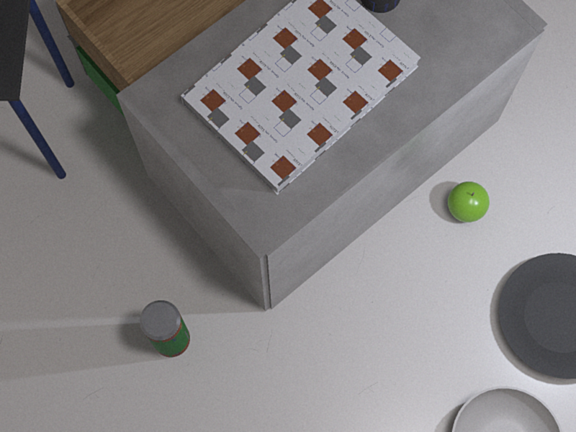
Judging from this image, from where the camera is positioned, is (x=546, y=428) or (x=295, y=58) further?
(x=546, y=428)

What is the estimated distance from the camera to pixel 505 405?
1273 mm

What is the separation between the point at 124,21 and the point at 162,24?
0.054 m

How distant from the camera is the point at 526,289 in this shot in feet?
4.362

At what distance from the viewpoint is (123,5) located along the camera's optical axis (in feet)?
4.328

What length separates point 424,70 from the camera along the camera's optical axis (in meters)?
1.146

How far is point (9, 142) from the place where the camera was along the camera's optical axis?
1412 mm

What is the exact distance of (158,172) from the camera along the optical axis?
4.213 ft

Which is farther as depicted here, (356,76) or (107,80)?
(107,80)

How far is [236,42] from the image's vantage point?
115.9 cm

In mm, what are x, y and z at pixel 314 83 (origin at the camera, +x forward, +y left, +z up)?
(1114, -32, 161)

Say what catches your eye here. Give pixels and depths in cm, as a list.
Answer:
- can (165, 328): 118.3 cm

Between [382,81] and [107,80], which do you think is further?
[107,80]

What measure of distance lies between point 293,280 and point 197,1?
42.2 cm

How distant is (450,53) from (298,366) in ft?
1.576

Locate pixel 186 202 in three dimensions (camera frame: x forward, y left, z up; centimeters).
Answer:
(125.5, 13.9, 1.8)

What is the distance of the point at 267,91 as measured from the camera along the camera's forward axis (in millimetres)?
1111

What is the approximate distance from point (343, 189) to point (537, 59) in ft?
1.758
